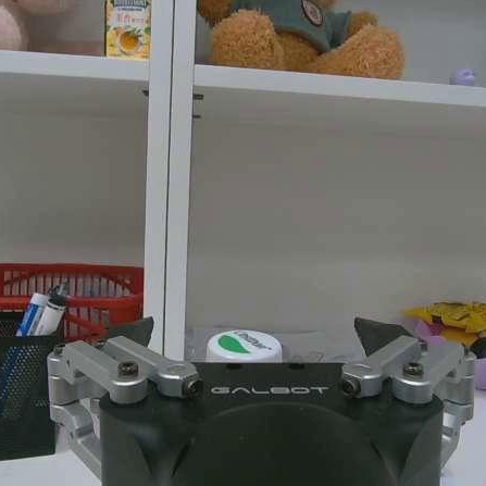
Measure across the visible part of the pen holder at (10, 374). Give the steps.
Actual span ≈ 12.8 cm
Endpoints: (10, 312), (10, 458)
Span in pixels = 458 - 312 = 146 px
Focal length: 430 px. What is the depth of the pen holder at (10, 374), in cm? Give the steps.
Distance = focal length · actual span / span in pixels = 430 · 12.8 / 146 = 37.7 cm
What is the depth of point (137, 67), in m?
0.364
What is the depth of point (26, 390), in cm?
35.7
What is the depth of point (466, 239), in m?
0.664
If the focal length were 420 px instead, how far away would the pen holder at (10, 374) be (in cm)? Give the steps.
Distance = focal length · actual span / span in pixels = 420 · 12.8 / 146 = 36.8 cm
